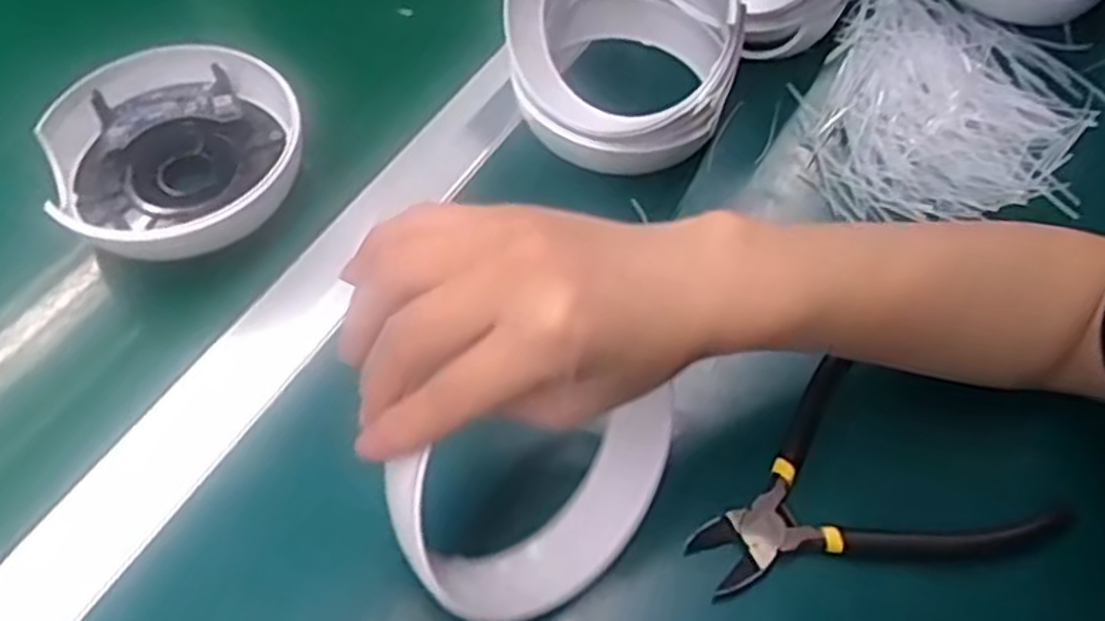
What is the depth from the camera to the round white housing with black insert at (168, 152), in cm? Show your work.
Opposite edges: (34, 132), (303, 132)
Physical size parallel to the image plane ≈ 13.3 cm
Size in the image = 303 − 34 = 269 px
Focal length ≈ 880 px
Depth = focal length × physical size / size in the image = 880 × 13.3 / 269 = 43.5 cm
